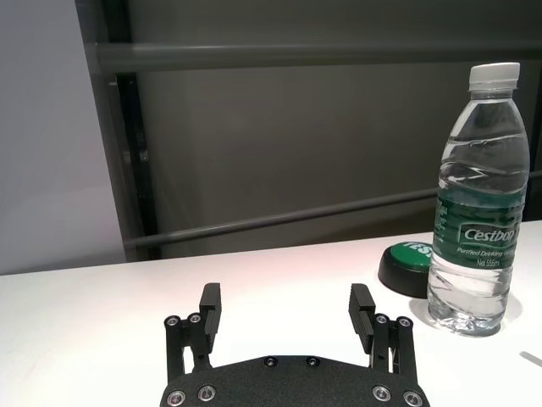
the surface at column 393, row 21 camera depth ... 85 cm.
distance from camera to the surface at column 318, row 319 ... 32 cm.
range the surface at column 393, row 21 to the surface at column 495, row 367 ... 86 cm.
